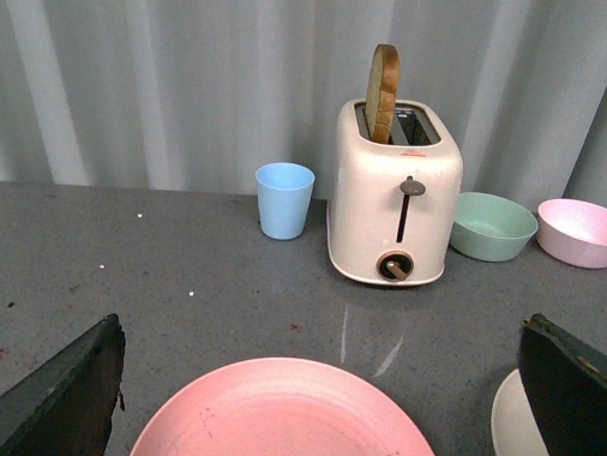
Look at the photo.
Q: Give the depth of the surface at (442,219) relative to the camera.
A: 0.500 meters
Q: Let me know whether the pink plate located at (283,442) is farther from the camera than 0.9 meters. Return a boolean.
A: False
Q: Depth reading at the surface at (179,46)?
A: 0.626 meters
